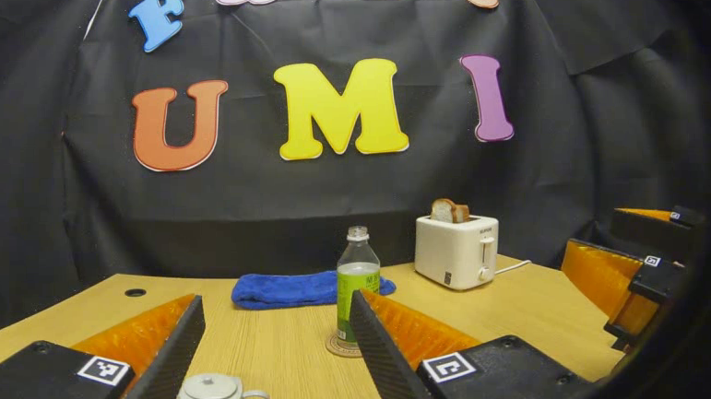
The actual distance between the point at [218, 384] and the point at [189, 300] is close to 162mm.
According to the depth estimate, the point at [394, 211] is 751mm from the camera.
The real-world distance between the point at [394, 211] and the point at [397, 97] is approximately 343mm.
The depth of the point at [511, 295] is 499mm.
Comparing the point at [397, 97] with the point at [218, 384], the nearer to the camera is the point at [218, 384].
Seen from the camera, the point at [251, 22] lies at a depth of 708mm.
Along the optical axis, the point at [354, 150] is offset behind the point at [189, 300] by 609mm.
